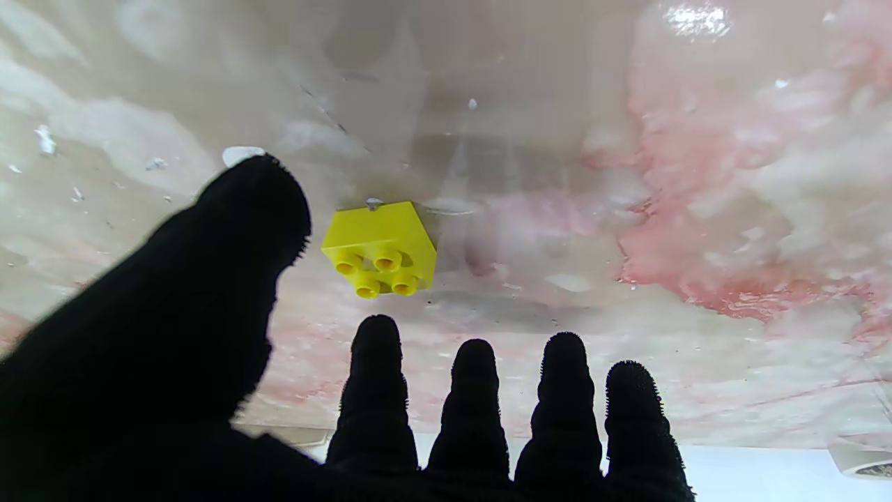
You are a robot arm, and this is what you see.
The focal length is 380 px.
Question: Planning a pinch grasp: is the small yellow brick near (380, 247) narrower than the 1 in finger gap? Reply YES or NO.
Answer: NO

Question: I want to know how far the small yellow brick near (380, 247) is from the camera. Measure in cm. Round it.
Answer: 14 cm

